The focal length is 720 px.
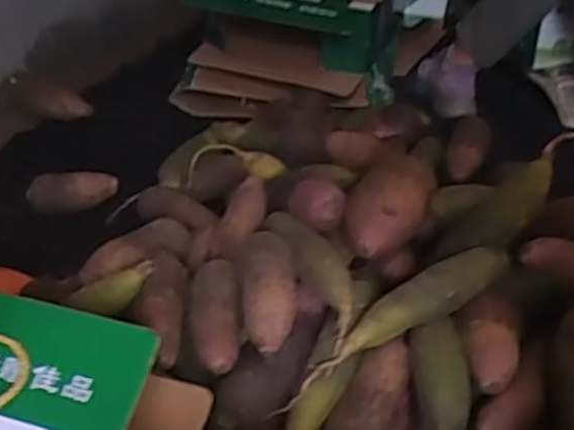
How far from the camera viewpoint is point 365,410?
0.730 metres

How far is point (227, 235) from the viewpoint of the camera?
2.938ft

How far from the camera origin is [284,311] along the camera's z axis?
74.5 centimetres

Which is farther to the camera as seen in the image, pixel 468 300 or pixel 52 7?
pixel 52 7

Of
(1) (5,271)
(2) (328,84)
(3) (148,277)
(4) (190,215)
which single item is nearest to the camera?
(3) (148,277)

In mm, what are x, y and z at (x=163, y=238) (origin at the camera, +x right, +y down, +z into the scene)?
(-160, 31, 937)

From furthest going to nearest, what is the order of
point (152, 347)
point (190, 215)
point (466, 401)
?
point (190, 215) > point (466, 401) > point (152, 347)

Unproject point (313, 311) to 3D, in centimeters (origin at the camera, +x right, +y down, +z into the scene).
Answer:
(3.0, 11.1, 82.5)

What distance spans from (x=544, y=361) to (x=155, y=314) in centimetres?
41.7

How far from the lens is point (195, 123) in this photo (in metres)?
1.511

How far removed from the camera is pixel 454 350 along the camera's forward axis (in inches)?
29.77

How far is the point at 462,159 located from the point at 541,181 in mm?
533

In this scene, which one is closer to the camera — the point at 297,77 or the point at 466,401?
the point at 466,401

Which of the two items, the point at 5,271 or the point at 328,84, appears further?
the point at 328,84

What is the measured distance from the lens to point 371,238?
2.693 feet

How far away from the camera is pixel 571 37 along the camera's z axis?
156.6cm

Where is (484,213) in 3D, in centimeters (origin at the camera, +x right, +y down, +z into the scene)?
(23.0, -0.2, 83.2)

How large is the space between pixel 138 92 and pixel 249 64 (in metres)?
0.298

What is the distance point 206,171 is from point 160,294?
35.8 cm

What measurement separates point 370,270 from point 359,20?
620 mm

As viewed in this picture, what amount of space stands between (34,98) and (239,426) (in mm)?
925

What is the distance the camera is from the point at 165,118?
1.529m

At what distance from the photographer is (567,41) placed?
1.559 meters
